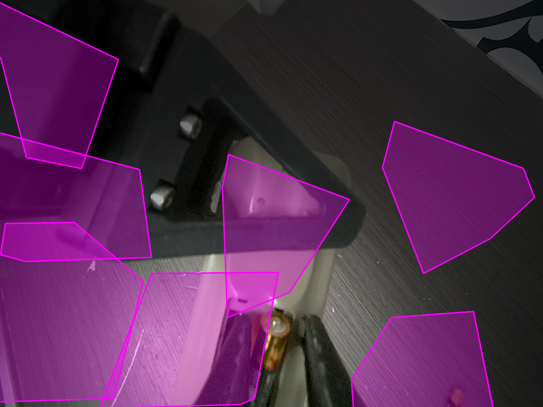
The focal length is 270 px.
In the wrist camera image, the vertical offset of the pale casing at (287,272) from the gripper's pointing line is 17 millimeters up.
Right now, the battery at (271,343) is 6 millimeters from the gripper tips.
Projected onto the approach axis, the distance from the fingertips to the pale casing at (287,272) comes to 8 millimeters.
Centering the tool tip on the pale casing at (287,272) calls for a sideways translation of 4 millimeters right.
